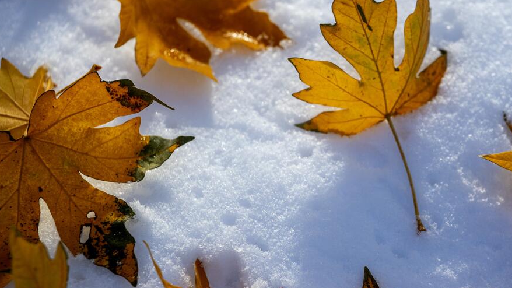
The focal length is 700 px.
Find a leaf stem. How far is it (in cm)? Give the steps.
Location: (407, 173)
Endpoints: (390, 116), (422, 230)
Apparent span = √((422 − 390)² + (230 − 116)²) = 118 px
True span ≈ 5.7 cm
Depth = focal length × true span ÷ apparent span = 700 × 5.7 ÷ 118 = 33.8 cm
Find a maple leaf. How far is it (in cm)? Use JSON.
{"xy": [371, 65], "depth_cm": 32.9}
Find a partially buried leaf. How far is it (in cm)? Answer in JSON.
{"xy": [193, 0], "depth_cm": 37.7}
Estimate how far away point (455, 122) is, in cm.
36.0
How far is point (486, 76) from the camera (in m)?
0.37
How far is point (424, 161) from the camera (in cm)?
35.1
